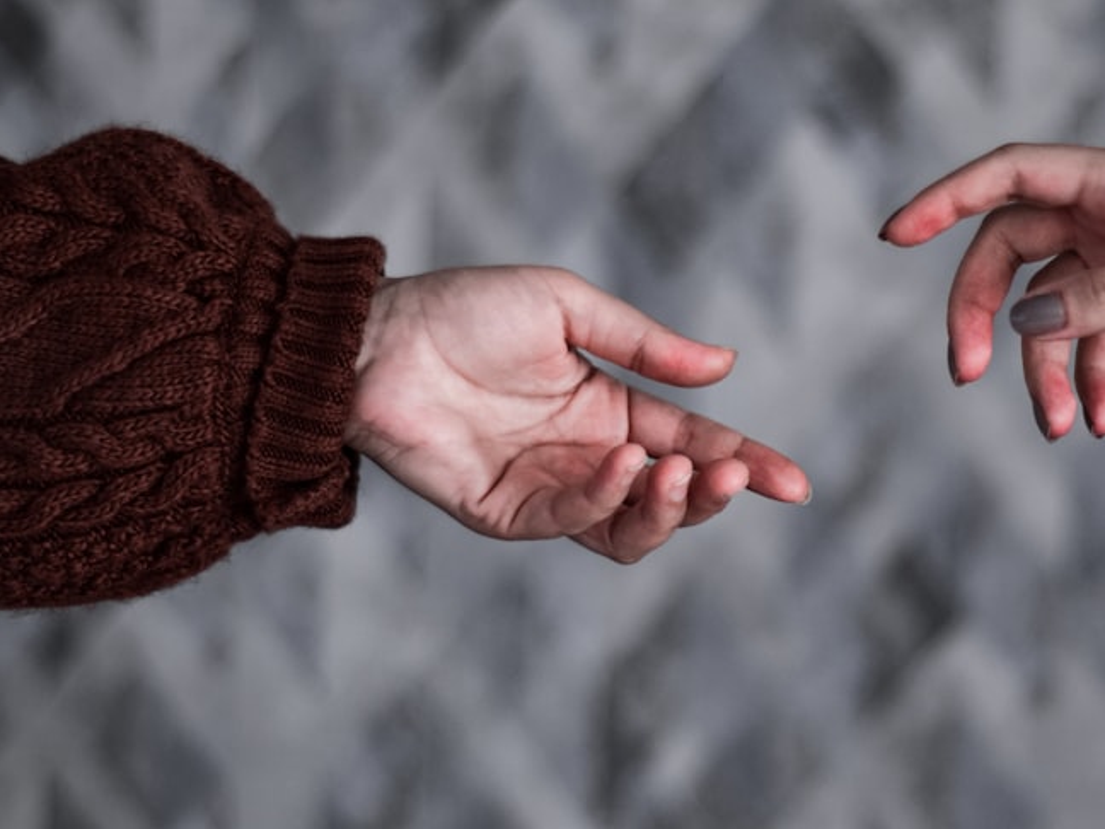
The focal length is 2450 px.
By my estimate, the knitted cuff at (311,388) is 81 cm from the camera.
The physical length of the knitted cuff at (311,388) comes to roughly 10 cm.
